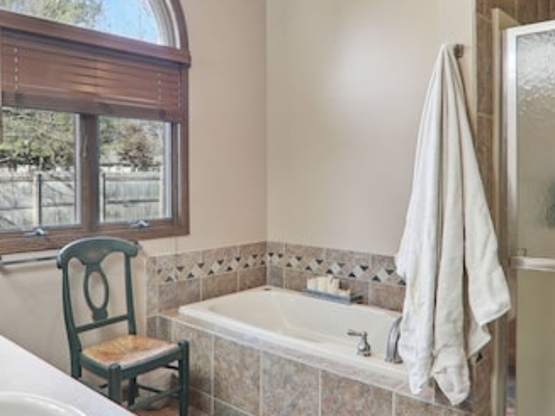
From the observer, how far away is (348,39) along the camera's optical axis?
3195 mm

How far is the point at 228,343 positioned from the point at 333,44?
2002 millimetres

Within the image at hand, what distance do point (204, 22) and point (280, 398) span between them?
2.28 m

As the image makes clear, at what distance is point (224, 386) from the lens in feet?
8.64

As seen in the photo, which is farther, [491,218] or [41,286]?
[41,286]

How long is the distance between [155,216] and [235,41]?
1336mm

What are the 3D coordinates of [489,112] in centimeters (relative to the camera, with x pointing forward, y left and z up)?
(200, -82, 38)

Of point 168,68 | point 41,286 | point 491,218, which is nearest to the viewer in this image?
point 491,218

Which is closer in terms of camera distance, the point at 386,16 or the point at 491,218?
the point at 491,218

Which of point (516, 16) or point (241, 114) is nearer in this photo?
point (516, 16)

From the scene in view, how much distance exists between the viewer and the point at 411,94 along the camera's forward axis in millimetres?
2939

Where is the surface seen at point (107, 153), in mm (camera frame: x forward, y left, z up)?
(2785, 990, 318)

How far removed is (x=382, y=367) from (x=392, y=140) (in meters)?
1.41

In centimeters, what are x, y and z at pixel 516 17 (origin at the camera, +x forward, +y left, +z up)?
(221, -103, 83)

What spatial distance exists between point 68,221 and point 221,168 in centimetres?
109

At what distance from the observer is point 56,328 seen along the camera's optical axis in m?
2.54

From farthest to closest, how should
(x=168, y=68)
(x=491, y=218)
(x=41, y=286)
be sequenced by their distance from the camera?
(x=168, y=68), (x=41, y=286), (x=491, y=218)

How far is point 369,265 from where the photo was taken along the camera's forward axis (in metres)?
3.18

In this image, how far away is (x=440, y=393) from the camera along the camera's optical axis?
196 centimetres

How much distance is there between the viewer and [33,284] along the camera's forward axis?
2.43 metres

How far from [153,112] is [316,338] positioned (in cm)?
173

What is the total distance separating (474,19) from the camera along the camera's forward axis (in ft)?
6.06

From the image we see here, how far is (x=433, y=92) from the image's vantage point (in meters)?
1.89
